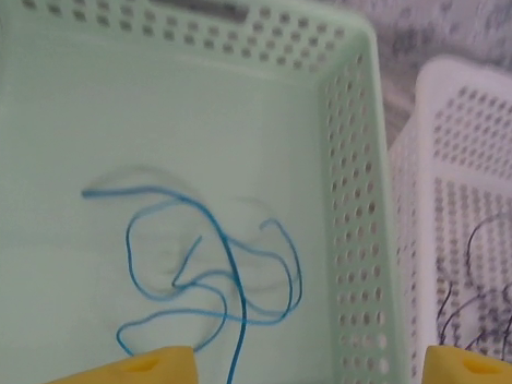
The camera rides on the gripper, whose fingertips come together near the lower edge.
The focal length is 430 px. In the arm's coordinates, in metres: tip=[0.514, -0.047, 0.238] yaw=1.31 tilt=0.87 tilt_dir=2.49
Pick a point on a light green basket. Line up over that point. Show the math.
Light green basket: pixel (103, 60)
Where the gripper would land: (176, 361)
Error right in the image: about -0.073 m
Error up in the image: about 0.204 m
Image right, in the arm's axes = (cos(yaw), sin(yaw)) = (cos(1.31), sin(1.31)) = (0.258, 0.966)
Image up, in the arm's axes = (-sin(yaw), cos(yaw)) = (-0.966, 0.258)
Move = error right * image right + error up * image up = -0.073 * (0.258, 0.966) + 0.204 * (-0.966, 0.258) = (-0.216, -0.018) m
New position = tip + move = (0.514, -0.047) + (-0.216, -0.018) = (0.298, -0.065) m
Length of the move = sqrt((-0.216)^2 + (-0.018)^2) = 0.217 m
Lined up before the move (within 0.02 m)? 0.217 >= 0.02, so no
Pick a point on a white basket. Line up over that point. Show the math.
White basket: pixel (492, 145)
Where the gripper would land: (176, 361)
Error right in the image: about 0.257 m
Error up in the image: about 0.186 m
Image right, in the arm's axes = (cos(yaw), sin(yaw)) = (cos(1.31), sin(1.31)) = (0.258, 0.966)
Image up, in the arm's axes = (-sin(yaw), cos(yaw)) = (-0.966, 0.258)
Move = error right * image right + error up * image up = 0.257 * (0.258, 0.966) + 0.186 * (-0.966, 0.258) = (-0.113, 0.296) m
New position = tip + move = (0.514, -0.047) + (-0.113, 0.296) = (0.401, 0.249) m
Length of the move = sqrt((-0.113)^2 + 0.296^2) = 0.317 m
Lined up before the move (within 0.02 m)? 0.317 >= 0.02, so no
